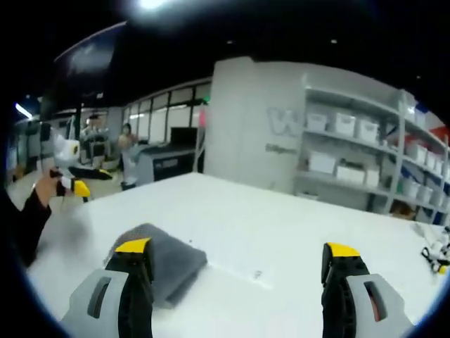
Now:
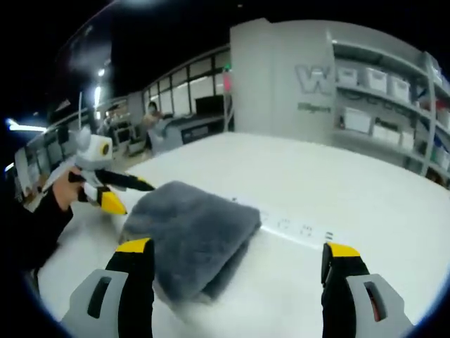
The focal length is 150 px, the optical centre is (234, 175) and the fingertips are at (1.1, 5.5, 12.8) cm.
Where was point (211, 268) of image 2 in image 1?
[171, 285]
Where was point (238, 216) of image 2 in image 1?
[190, 254]
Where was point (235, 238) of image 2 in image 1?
[188, 267]
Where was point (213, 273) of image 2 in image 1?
[172, 288]
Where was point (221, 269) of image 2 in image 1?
[178, 287]
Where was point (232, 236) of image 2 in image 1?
[186, 266]
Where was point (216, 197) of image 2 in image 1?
[175, 239]
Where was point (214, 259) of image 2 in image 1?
[173, 280]
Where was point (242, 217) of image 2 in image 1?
[193, 255]
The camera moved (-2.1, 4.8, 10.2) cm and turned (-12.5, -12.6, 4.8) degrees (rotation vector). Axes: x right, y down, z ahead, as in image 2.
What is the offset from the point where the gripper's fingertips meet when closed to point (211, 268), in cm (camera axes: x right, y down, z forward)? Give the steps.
Match in image 1: (171, 285)
Lens distortion: too large to triangulate
Estimated depth ≈ 13.9 cm
Right of the camera ≈ -2.5 cm
Down from the camera ≈ 10.1 cm
From the fingertips = (right, down, depth) - fingertips = (-2.5, 10.1, 13.9) - (1.1, 5.5, 12.8) = (-3.6, 4.6, 1.1) cm
Between the fingers? no
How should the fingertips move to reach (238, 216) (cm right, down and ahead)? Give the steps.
Match in image 1: (190, 254)
Lens distortion: too large to triangulate
Estimated depth ≈ 19.7 cm
Right of the camera ≈ 0.4 cm
Down from the camera ≈ 5.5 cm
From the fingertips = (right, down, depth) - fingertips = (0.4, 5.5, 19.7) - (1.1, 5.5, 12.8) = (-0.7, 0.0, 6.9) cm
Between the fingers? no
